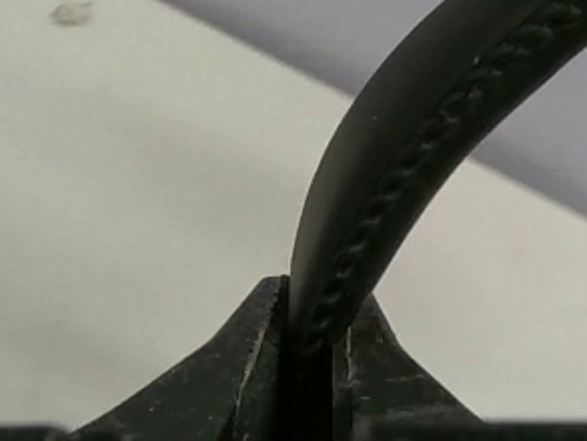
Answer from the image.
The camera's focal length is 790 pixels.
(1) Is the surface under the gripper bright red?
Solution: No, it's pale, close to off-white.
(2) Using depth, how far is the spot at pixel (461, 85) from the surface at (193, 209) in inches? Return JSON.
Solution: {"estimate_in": 17.7}
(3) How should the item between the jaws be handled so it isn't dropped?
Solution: Keep the jaws closed on it.
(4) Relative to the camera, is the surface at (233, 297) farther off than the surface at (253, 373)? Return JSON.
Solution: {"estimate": true}
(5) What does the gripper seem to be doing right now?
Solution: It seems to be gripping a curved, dark strap-like item above a pale surface.
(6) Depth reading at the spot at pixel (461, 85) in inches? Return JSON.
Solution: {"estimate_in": 3.8}
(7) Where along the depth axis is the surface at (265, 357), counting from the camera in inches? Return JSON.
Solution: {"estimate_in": 4.1}
